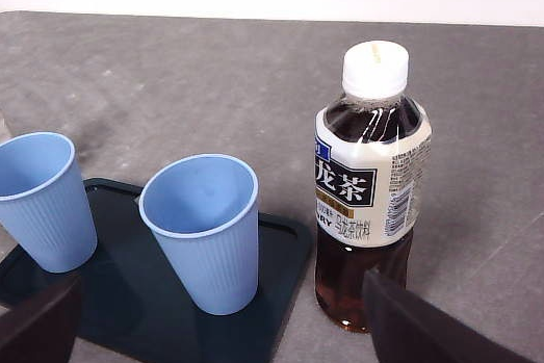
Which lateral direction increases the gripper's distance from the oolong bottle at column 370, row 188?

left

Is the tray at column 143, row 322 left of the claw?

yes

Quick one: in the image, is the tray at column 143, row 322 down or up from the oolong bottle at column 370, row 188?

down

